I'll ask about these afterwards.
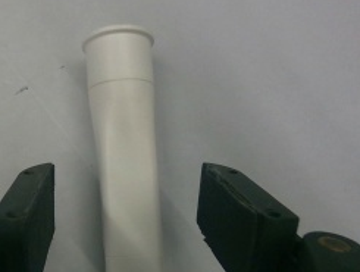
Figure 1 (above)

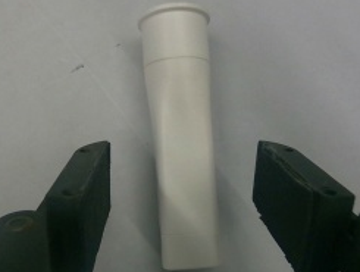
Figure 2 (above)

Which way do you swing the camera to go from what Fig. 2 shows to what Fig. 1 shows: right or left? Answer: Right.
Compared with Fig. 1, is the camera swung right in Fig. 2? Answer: No.
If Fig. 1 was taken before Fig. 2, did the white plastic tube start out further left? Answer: Yes.
